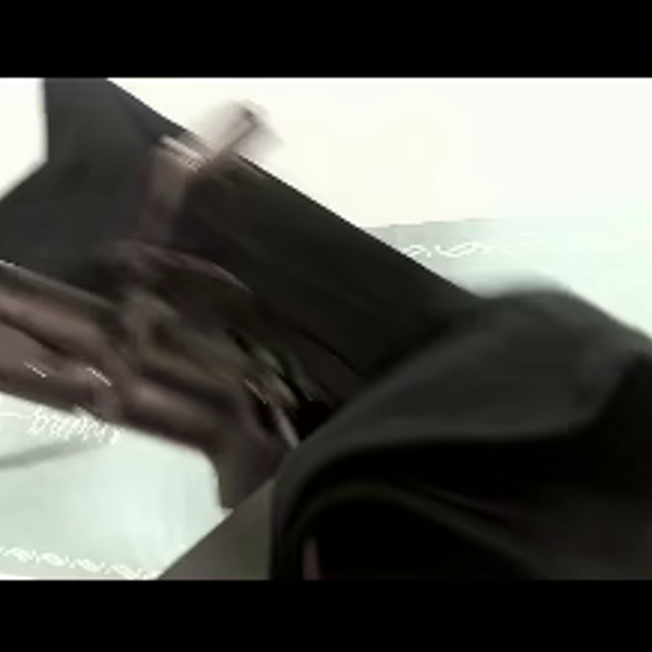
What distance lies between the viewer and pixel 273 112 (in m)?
0.500

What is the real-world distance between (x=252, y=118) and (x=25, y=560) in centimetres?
38.8

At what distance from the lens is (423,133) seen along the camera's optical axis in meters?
0.460

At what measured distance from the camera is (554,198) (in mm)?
424

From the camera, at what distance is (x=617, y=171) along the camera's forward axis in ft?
1.359

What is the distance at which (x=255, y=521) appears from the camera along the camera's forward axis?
15.8 centimetres

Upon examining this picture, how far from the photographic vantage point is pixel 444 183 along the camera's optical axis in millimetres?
450

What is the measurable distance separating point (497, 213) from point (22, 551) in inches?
17.34

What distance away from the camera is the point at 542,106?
43.4cm

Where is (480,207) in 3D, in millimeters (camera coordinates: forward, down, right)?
(440, -73, 96)

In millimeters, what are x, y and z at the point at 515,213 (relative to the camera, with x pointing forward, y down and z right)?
(432, -68, 116)

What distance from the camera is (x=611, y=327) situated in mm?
401

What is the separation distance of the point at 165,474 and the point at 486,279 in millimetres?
263

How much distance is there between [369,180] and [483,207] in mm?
78

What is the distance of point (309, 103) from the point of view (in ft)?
1.608

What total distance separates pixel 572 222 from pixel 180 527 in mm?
331

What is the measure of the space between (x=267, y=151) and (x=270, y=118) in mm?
24

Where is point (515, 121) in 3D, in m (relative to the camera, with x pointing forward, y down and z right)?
(0.439, -0.126, 0.116)
